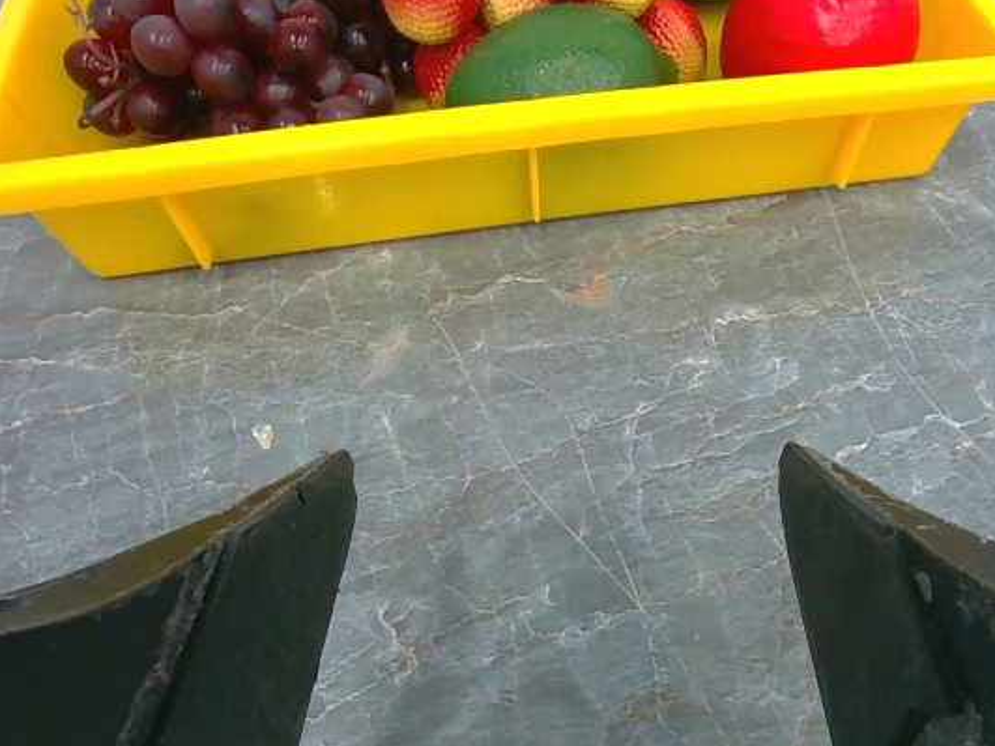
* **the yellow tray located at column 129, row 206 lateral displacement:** Left 147 millimetres.
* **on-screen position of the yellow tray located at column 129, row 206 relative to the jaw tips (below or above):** Above.
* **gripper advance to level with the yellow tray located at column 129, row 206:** 120 millimetres.
